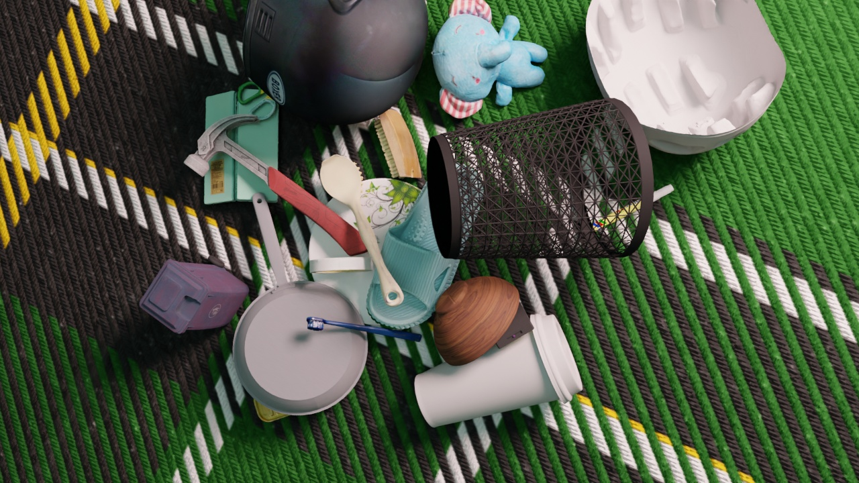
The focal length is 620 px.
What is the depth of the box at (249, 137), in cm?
101.3
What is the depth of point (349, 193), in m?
0.863
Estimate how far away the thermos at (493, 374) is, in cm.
89.5
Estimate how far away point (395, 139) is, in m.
0.954
